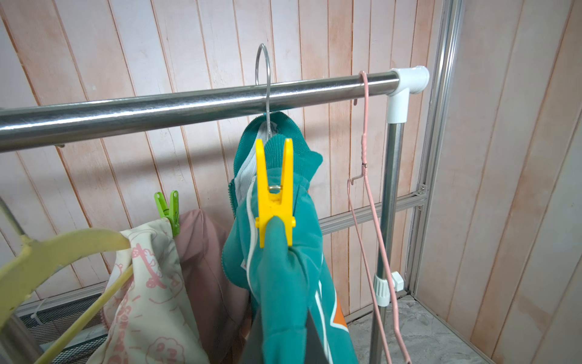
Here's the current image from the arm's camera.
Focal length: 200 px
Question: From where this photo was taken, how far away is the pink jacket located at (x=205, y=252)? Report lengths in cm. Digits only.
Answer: 30.2

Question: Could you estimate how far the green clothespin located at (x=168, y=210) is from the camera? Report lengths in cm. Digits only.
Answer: 26.0

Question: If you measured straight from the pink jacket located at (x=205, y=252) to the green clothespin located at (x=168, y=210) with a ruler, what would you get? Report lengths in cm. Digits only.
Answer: 8.2

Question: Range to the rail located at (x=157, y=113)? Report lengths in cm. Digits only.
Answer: 14.5

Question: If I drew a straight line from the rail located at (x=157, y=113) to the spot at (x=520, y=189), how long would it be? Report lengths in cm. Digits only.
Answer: 75.3

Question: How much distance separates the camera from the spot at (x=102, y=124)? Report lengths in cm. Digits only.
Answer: 13.4

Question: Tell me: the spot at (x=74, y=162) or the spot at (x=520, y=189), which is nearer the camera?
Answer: spot at (x=74, y=162)

